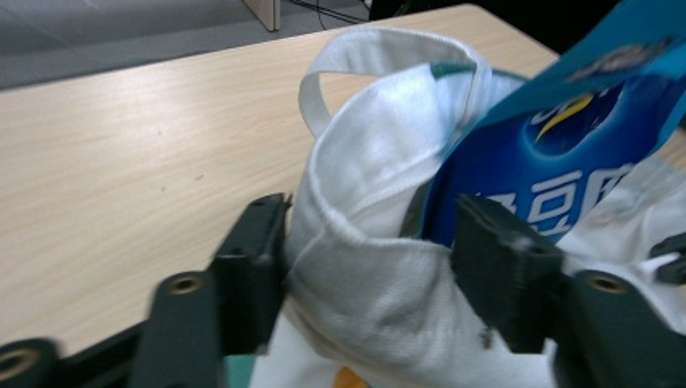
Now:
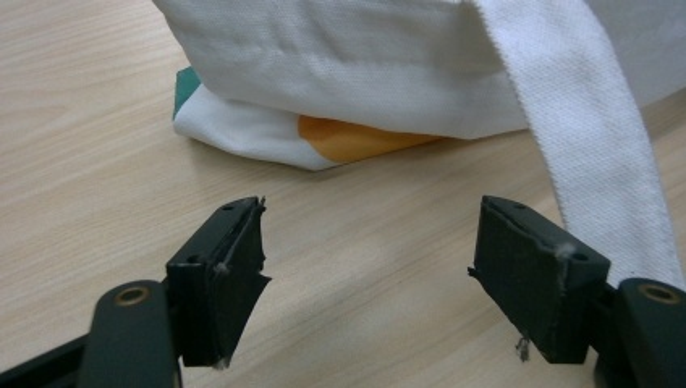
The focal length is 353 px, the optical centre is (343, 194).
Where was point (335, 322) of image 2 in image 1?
out of view
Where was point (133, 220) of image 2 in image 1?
out of view
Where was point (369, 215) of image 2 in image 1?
out of view
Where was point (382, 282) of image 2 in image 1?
out of view
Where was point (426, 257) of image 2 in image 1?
out of view
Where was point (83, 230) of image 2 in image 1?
out of view
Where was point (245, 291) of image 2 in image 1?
on the gripper
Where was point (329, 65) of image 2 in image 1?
out of view
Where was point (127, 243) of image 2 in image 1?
out of view
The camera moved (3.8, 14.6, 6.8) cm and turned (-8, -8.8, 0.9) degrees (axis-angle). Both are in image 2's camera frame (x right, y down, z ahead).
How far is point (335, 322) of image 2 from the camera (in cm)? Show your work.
In image 1: out of view, so can't triangulate
Depth ≈ 13.6 cm
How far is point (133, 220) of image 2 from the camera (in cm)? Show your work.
In image 1: out of view, so can't triangulate
Depth ≈ 15.6 cm
